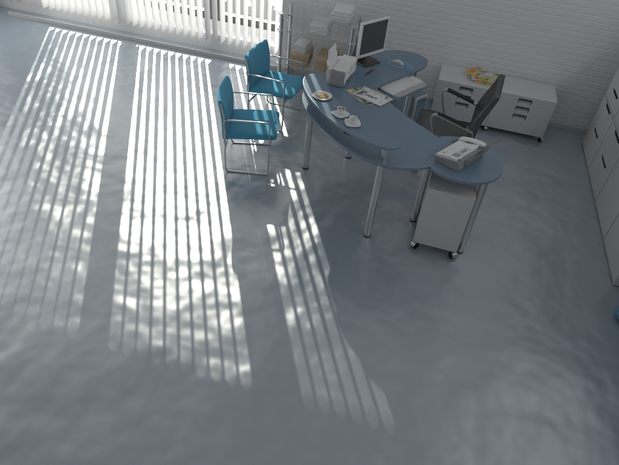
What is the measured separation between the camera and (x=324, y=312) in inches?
149

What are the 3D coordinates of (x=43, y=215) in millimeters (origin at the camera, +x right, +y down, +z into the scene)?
(-2127, -138, 4293)

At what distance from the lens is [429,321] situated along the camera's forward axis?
3.80 meters

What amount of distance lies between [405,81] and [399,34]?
1.23 meters

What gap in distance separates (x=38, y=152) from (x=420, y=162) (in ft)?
11.3

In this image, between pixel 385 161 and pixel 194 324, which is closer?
pixel 194 324

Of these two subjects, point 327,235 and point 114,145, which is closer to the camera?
point 327,235

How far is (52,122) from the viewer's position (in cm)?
532

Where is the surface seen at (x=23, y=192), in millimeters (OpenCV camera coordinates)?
(-2387, -331, 4479)

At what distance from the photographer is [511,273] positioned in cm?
425

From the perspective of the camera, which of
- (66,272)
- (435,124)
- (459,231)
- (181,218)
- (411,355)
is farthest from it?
(435,124)

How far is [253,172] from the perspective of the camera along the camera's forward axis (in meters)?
4.95

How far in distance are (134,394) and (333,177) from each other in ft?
8.77

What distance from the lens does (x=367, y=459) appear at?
3004 mm

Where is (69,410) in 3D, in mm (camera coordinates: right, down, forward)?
(-1373, 1020, 3070)

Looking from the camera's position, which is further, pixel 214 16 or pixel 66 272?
pixel 214 16

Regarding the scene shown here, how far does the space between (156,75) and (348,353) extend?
4297mm

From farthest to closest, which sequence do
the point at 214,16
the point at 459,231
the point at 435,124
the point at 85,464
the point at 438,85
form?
the point at 214,16, the point at 438,85, the point at 435,124, the point at 459,231, the point at 85,464

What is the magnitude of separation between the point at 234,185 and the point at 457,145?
6.42ft

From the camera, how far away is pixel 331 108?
4159 millimetres

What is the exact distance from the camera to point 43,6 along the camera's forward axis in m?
7.05

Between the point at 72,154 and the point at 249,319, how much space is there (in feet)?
8.39

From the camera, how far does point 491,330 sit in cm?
378
